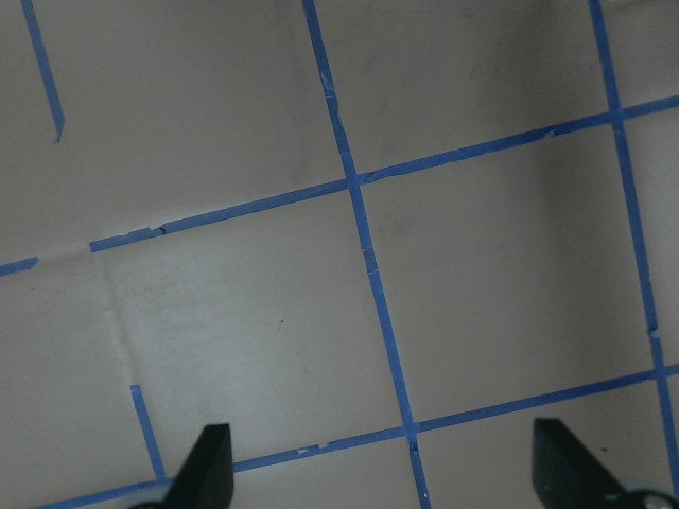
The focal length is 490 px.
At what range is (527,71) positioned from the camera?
1.413ft

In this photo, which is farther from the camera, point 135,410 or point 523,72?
point 135,410

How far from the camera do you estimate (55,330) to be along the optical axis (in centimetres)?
47.0

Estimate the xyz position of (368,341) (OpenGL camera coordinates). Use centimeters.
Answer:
(2.5, -8.2, -46.3)

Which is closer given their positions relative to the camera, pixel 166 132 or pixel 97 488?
pixel 166 132

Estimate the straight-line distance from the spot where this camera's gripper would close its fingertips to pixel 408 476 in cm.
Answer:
35.9

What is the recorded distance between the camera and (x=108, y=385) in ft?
1.558

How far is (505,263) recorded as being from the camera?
0.451 metres

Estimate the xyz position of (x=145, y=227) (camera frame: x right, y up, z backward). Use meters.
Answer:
(-0.181, 0.025, -0.456)

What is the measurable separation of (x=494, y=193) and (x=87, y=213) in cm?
37.3

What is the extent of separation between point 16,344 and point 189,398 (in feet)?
0.572

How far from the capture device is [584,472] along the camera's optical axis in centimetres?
11.4

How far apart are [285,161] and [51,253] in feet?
0.778

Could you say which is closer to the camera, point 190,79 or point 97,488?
point 190,79

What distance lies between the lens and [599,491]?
0.109 m

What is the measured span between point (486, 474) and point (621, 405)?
0.143 meters

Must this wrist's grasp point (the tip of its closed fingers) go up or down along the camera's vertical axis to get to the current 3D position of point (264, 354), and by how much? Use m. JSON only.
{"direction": "down", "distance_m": 0.037}

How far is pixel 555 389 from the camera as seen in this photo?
0.464 meters

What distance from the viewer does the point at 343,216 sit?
1.477ft

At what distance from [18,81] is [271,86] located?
230 millimetres

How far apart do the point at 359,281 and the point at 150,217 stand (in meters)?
0.201

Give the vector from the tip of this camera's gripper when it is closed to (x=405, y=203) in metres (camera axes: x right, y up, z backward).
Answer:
(0.046, 0.104, -0.287)

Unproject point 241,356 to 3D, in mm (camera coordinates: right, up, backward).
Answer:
(-95, -97, -468)

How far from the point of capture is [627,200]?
0.442 m

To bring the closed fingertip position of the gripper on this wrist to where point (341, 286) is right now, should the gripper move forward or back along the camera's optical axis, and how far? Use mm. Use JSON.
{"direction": "forward", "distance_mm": 298}
